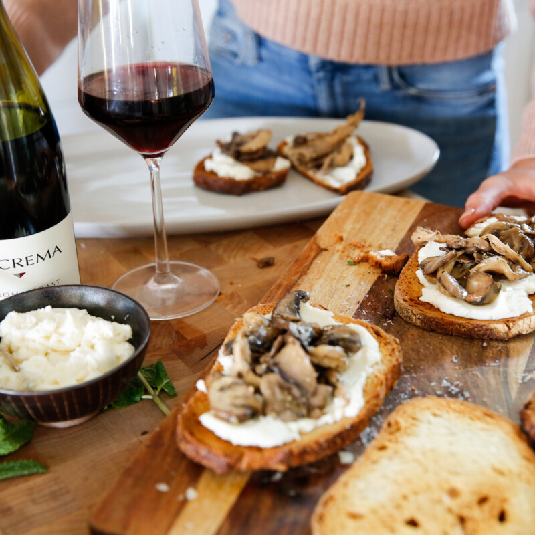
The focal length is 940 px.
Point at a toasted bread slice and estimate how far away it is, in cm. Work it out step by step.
Position in the image: (307, 441)
Opposite edges: (190, 457), (399, 373)
Size in pixels = sqrt((399 - 190)^2 + (457 - 373)^2) = 225 px
Physical size: about 11.6 cm
Depth = focal length * physical size / size in pixels = 940 * 11.6 / 225 = 48.5 cm
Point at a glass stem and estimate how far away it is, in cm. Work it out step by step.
Position in the image: (158, 222)
Opposite edges: (153, 158), (162, 282)
Size in pixels = sqrt((162 - 153)^2 + (282 - 158)^2) = 124 px
Physical size: about 8.7 cm
Depth = focal length * physical size / size in pixels = 940 * 8.7 / 124 = 66.0 cm
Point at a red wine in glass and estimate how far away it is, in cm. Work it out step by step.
Position in the image: (141, 105)
Opposite edges: (81, 105), (212, 97)
Size in pixels = sqrt((212 - 81)^2 + (105 - 97)^2) = 131 px
Physical size: about 8.1 cm
Depth = focal length * physical size / size in pixels = 940 * 8.1 / 131 = 58.1 cm
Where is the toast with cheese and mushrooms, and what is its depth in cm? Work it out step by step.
Position in the image: (287, 388)
Opposite edges: (180, 447), (387, 334)
Size in pixels = sqrt((387 - 180)^2 + (447 - 334)^2) = 236 px
Physical size: about 12.4 cm
Depth = focal length * physical size / size in pixels = 940 * 12.4 / 236 = 49.4 cm
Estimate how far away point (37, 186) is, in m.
0.592
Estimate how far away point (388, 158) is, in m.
0.885
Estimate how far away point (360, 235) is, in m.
0.701
